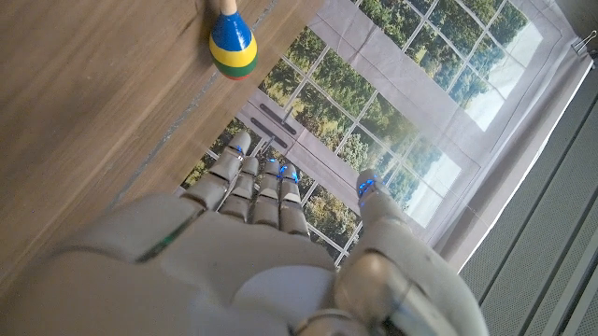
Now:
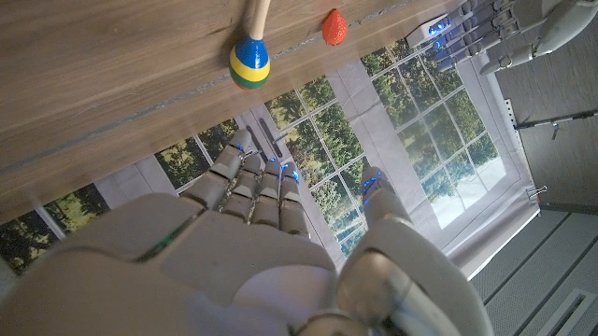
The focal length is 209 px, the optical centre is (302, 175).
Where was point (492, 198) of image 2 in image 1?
[533, 73]
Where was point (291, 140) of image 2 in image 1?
[298, 112]
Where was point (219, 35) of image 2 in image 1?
[191, 31]
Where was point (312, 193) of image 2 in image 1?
[339, 155]
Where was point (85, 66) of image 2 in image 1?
[81, 132]
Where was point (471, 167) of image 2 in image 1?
[499, 50]
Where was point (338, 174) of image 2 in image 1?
[358, 124]
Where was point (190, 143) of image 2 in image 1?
[206, 160]
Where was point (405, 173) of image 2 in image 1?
[427, 90]
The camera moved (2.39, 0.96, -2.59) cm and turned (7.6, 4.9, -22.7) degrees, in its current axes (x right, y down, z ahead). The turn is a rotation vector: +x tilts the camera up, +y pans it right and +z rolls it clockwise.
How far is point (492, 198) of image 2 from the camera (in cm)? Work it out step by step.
Match in image 1: (533, 73)
Lens distortion: small, but non-square pixels can throw off triangulation
Depth ≈ 86.7 cm
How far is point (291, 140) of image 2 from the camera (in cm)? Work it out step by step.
Match in image 1: (298, 112)
Lens distortion: small
With the camera's turn undone = (298, 112) rotated by (-7.6, -4.9, 22.7) degrees = (300, 140)
Shift in x = 300 − 291 = 9 px, too small to triangulate
Depth ≈ 66.5 cm
